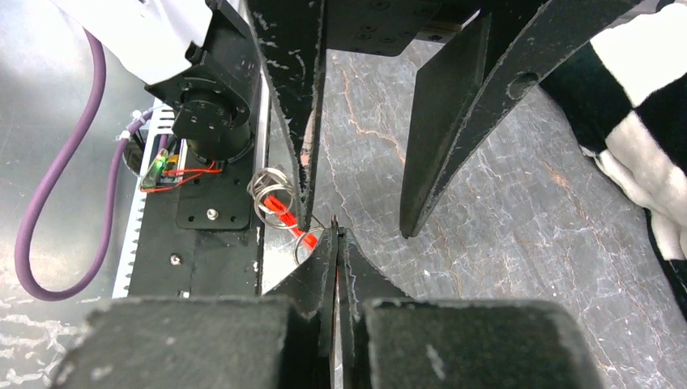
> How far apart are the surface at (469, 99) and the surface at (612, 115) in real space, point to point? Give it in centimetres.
About 35.7 centimetres apart.
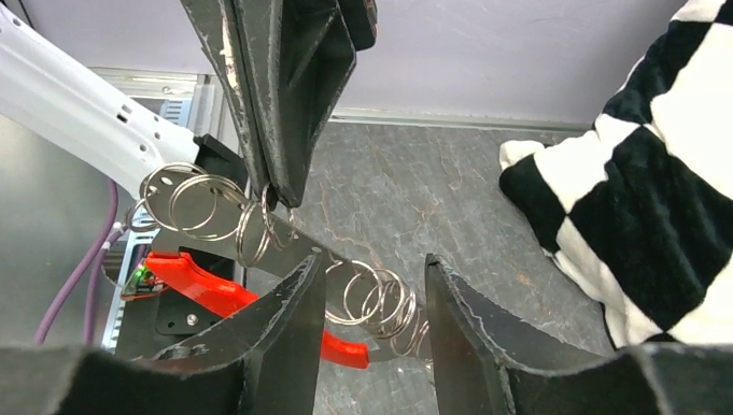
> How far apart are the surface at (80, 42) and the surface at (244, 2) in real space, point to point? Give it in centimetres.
About 63.6 centimetres apart.
